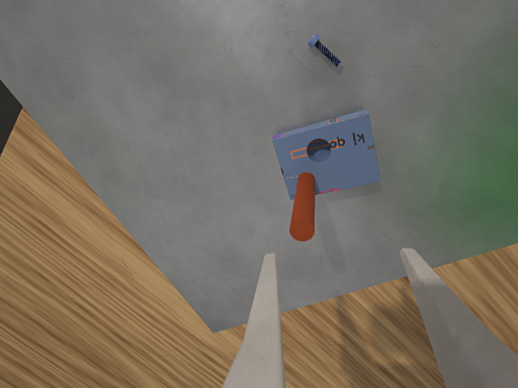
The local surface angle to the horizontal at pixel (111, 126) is 0°.
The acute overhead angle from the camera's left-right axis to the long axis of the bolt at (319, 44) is 39°.
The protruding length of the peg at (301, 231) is 70 mm.
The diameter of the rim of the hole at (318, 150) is 17 mm.
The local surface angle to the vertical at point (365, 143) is 90°.
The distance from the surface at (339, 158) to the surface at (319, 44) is 74 mm.
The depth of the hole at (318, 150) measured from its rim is 11 mm.
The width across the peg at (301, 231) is 13 mm.
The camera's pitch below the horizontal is 63°.
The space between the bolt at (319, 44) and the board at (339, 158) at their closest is 32 mm.
